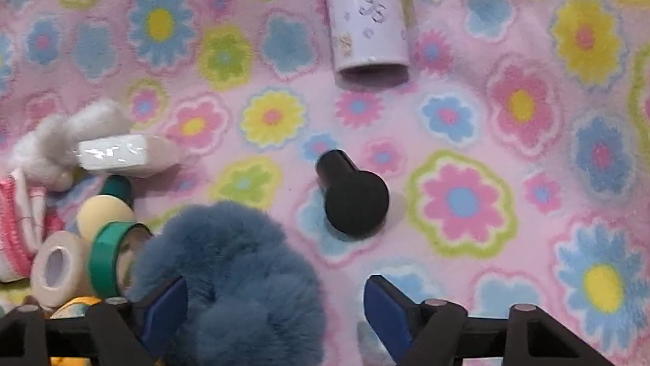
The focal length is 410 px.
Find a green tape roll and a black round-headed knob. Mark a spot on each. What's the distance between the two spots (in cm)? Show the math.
Green tape roll: at (113, 235), depth ≈ 20.7 cm
Black round-headed knob: at (357, 195), depth ≈ 22.6 cm
Difference in the image plane ≈ 13.4 cm
Depth difference = 22.6 − 20.7 = 1.9 cm
Total distance = √(difference in the image plane² + depth difference²) = √(13.4² + 1.9²) = 13.5 cm
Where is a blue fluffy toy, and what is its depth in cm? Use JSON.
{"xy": [250, 337], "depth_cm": 15.7}
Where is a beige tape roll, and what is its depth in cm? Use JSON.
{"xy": [58, 277], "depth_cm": 22.0}
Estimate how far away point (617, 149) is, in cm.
16.9
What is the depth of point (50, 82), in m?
0.349
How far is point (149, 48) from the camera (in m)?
0.348
